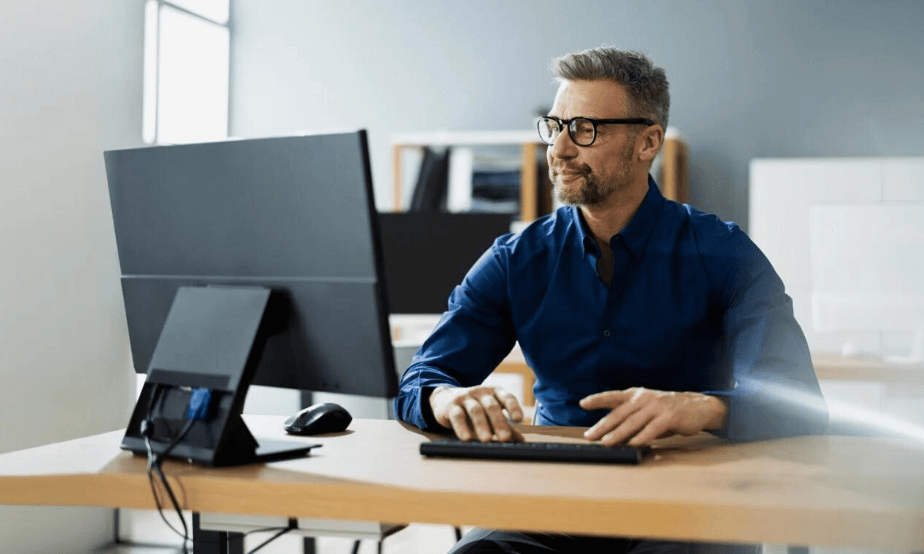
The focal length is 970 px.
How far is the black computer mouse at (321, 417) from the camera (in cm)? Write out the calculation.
Edge pixels: (283, 424), (351, 416)
Actual size ≈ 10.6 cm
Size in pixels = sqrt((351 - 283)^2 + (424 - 416)^2) = 68 px
Depth = focal length * actual size / size in pixels = 970 * 10.6 / 68 = 151.2 cm
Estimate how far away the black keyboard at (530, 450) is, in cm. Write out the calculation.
Edge pixels: (419, 447), (642, 454)
Actual size ≈ 28.5 cm
Size in pixels = sqrt((642 - 419)^2 + (454 - 447)^2) = 223 px
Depth = focal length * actual size / size in pixels = 970 * 28.5 / 223 = 124.0 cm
